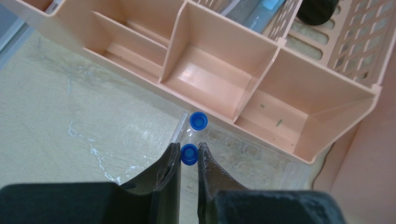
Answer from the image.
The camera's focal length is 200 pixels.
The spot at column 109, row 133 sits 8.6 in from the camera.
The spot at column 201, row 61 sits 8.3 in from the camera.
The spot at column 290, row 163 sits 8.8 in from the camera.
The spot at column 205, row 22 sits 6.5 in from the camera.
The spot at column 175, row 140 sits 8.7 in from the camera.
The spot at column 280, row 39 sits 5.9 in from the camera.
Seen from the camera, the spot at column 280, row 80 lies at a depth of 7.6 in.
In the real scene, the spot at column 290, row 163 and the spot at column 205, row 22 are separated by 6.8 in, point to point.
